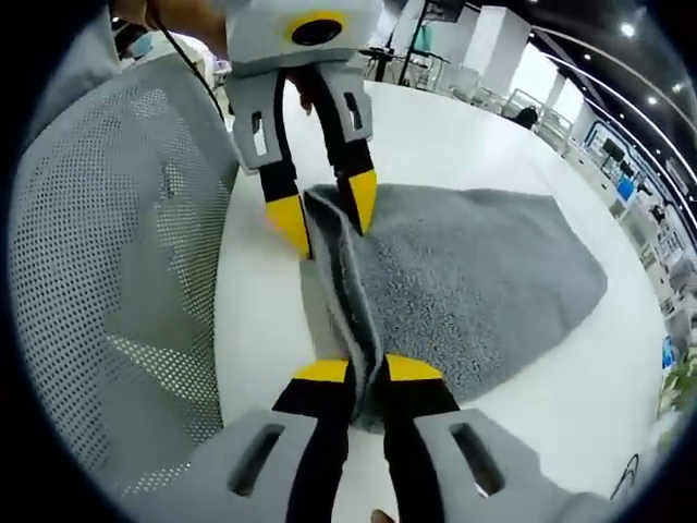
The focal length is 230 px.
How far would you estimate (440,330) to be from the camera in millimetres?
130

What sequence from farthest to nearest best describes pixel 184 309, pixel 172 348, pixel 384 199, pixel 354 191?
pixel 384 199, pixel 354 191, pixel 184 309, pixel 172 348

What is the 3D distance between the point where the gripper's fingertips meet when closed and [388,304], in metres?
0.028

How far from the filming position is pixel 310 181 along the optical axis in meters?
0.214

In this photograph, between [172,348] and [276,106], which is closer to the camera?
[172,348]

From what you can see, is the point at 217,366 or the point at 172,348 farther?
the point at 217,366

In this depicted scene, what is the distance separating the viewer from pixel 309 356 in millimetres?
121

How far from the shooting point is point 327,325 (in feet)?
0.440

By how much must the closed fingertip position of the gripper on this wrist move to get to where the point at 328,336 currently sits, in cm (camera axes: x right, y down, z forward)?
(-3.0, -0.7, 0.2)

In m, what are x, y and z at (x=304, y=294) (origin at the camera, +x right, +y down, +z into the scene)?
(-0.036, 0.026, 0.144)

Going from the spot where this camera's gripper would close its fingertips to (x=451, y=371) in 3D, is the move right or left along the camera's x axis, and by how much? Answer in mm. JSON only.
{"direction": "right", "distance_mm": 42}

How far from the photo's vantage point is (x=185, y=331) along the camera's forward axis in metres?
0.098

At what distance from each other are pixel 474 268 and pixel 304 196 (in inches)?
5.69

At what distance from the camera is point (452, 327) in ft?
0.433

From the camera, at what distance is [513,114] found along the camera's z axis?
201.4 cm

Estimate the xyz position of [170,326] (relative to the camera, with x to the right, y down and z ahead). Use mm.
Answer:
(-103, 39, 88)

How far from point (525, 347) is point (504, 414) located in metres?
0.052

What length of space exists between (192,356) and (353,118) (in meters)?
0.179

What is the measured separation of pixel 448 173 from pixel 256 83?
0.243 m

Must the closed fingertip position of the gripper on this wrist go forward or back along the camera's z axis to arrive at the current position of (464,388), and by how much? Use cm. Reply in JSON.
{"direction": "back", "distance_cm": 1.9}

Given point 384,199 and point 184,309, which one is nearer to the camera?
point 184,309

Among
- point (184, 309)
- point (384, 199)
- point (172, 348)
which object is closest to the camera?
point (172, 348)

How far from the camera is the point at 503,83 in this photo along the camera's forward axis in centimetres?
279.4

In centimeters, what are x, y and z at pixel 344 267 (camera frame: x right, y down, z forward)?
(-1.0, 0.8, 15.0)

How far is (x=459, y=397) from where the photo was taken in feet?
0.350

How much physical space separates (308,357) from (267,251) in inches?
3.23

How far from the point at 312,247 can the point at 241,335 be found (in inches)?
2.98
